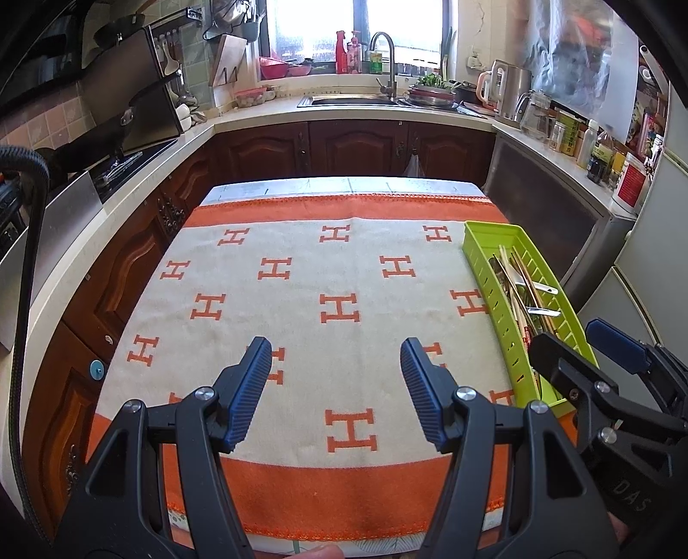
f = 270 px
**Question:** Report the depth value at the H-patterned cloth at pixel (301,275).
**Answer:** around 36 cm

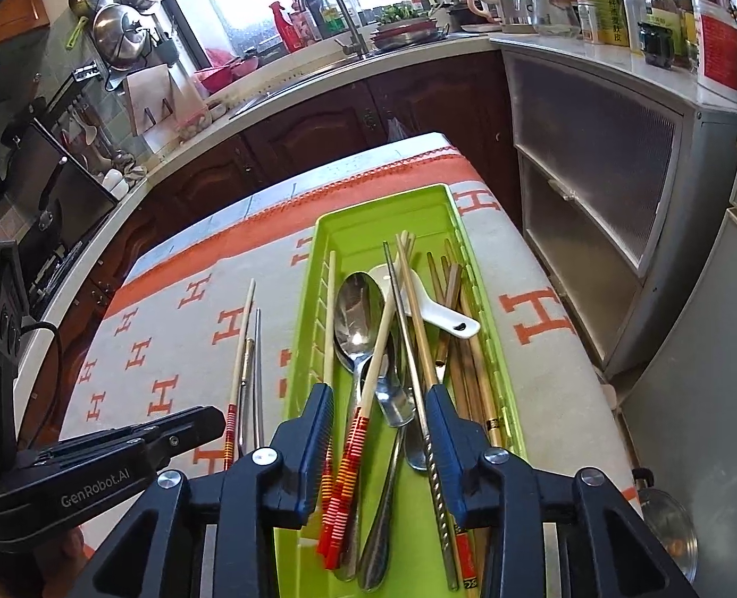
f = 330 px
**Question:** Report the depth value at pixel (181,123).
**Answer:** around 103 cm

